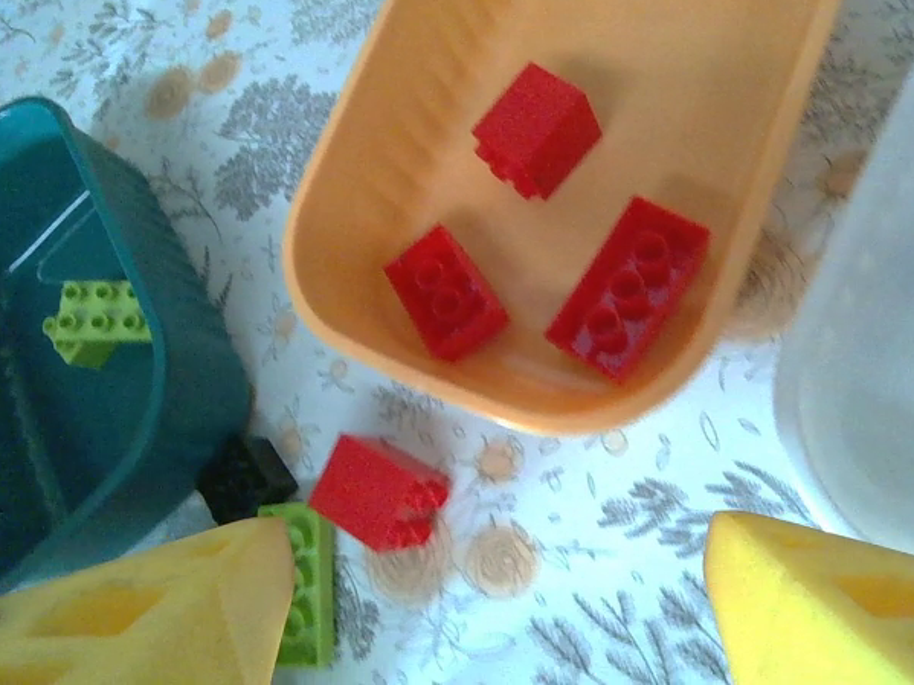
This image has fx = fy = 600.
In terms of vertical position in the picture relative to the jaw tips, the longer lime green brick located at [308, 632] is further down.
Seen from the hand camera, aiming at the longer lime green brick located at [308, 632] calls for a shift down.
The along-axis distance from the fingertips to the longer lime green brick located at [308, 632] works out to 4 in.
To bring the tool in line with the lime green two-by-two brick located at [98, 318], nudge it left.
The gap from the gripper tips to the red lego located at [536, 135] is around 7 in.
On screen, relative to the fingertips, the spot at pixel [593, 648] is lower.
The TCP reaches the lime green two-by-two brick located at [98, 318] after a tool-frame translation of 8 in left, 2 in down and 8 in forward.
